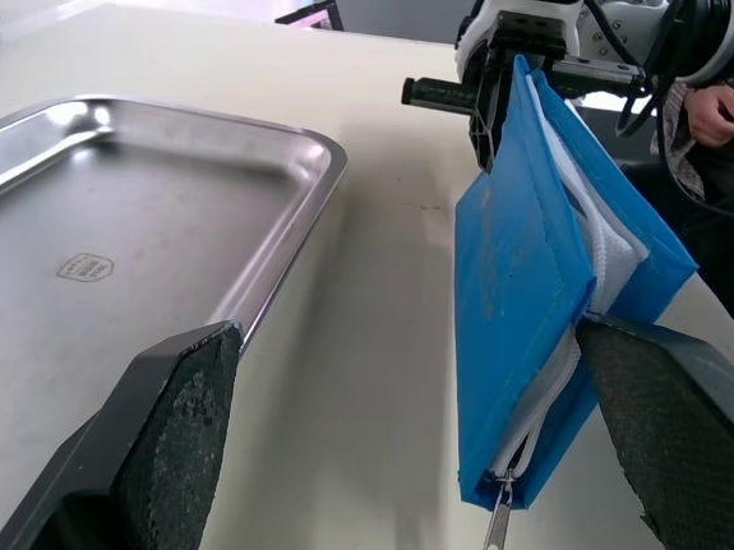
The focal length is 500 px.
The real-world distance between the spot at pixel [636, 223] and the spot at pixel [714, 156] is approximately 94 cm.
The real-world distance between the spot at pixel [503, 70] and the spot at pixel [184, 181] is approximately 21 cm.
The real-world distance between the spot at pixel [327, 149] and the spot at pixel [705, 361] is approximately 28 cm.
